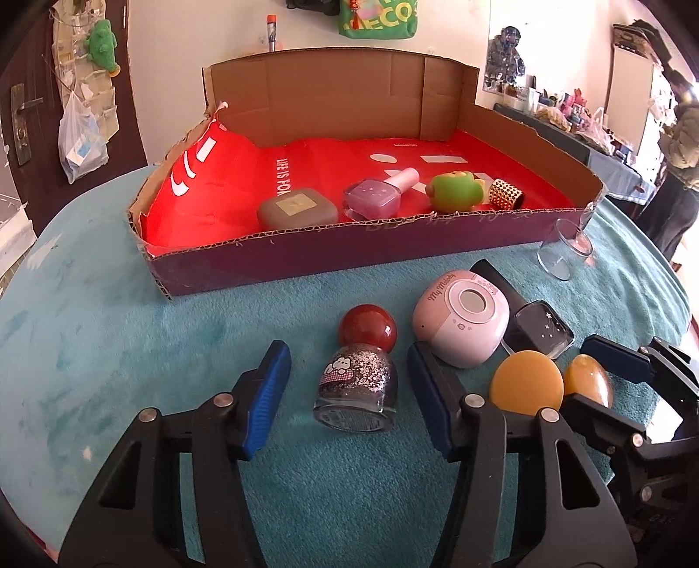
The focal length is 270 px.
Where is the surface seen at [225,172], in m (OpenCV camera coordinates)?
(-0.117, -0.102, 0.226)

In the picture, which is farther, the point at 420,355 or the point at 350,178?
the point at 350,178

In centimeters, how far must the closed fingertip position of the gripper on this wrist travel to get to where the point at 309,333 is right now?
2.0

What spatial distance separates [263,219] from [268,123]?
0.213m

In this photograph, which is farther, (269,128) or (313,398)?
(269,128)

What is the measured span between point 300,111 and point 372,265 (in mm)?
262

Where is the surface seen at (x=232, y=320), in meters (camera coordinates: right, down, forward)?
(-0.062, 0.022, 0.136)

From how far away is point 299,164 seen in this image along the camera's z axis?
27.6 cm

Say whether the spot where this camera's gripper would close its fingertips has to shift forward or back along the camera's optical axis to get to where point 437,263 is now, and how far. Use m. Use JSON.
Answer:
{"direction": "forward", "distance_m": 0.040}

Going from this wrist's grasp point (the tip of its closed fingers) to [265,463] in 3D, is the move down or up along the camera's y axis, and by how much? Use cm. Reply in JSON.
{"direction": "down", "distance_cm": 3.9}

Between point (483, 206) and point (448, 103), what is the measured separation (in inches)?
8.70

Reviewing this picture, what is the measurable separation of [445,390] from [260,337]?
91mm

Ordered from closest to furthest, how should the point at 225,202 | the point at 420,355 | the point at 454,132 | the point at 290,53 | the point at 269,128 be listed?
the point at 420,355 < the point at 225,202 < the point at 290,53 < the point at 269,128 < the point at 454,132

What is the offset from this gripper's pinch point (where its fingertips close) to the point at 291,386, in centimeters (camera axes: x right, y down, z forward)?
(-2.4, 1.3, -1.9)

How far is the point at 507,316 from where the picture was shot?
0.384ft

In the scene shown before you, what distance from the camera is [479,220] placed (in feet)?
0.466

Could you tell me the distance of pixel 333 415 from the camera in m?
0.089

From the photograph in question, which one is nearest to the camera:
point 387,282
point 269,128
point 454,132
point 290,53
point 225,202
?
point 387,282

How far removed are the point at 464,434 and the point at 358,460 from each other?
1.86 inches

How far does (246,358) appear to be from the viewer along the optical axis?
0.394 ft

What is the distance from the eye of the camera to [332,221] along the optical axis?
17.7 centimetres

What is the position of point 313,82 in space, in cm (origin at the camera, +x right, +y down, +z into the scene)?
(-4.3, -25.1, 27.6)

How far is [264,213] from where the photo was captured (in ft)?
0.571

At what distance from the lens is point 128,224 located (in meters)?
0.211

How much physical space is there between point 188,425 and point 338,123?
0.369m

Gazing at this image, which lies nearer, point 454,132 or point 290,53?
point 290,53

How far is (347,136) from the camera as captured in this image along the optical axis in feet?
1.120
